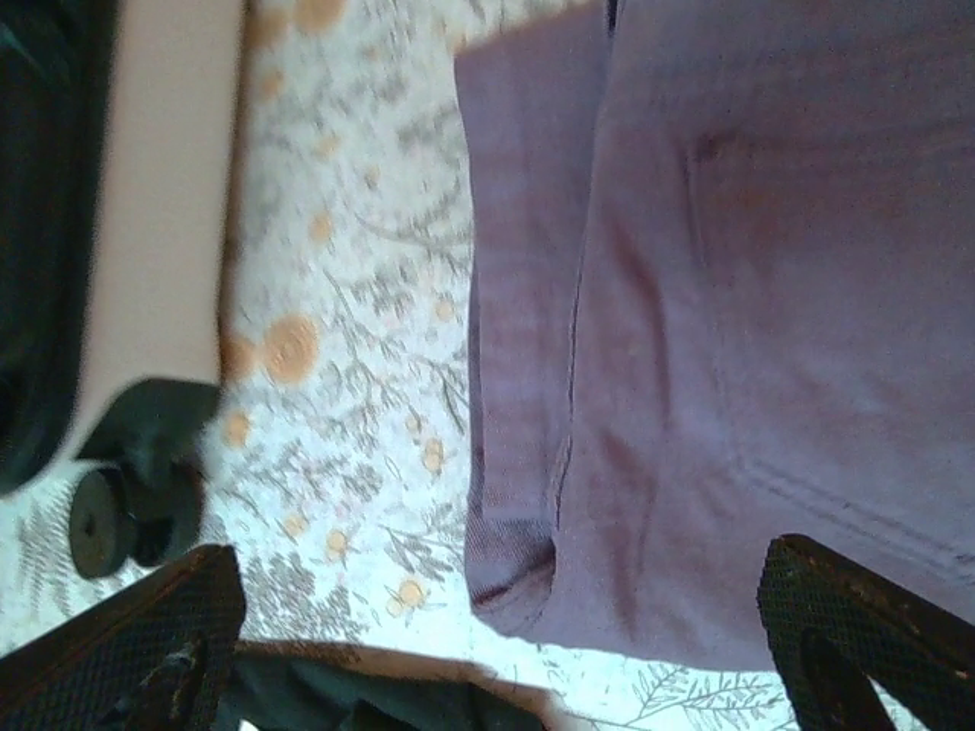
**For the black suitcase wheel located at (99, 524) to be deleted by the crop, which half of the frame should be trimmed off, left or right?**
Left

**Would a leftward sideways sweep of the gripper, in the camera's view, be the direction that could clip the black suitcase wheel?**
Yes

